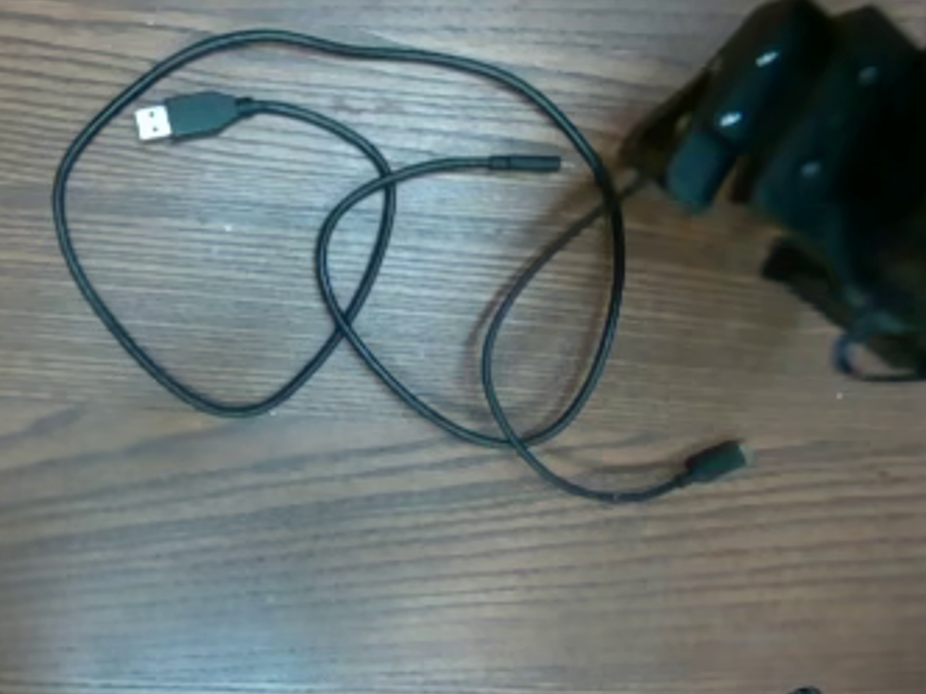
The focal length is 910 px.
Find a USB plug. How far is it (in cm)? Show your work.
Position in the image: (196, 115)
Opposite edges: (138, 123), (249, 107)
Span in pixels = √((249 - 138)² + (123 - 107)²) = 112 px
Physical span ≈ 4.5 cm
Distance from the camera = focal length × physical span / span in pixels = 910 × 4.5 / 112 = 36.6 cm
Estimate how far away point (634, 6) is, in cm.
38.3
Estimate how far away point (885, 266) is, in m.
0.26
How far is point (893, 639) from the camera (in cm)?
43.4
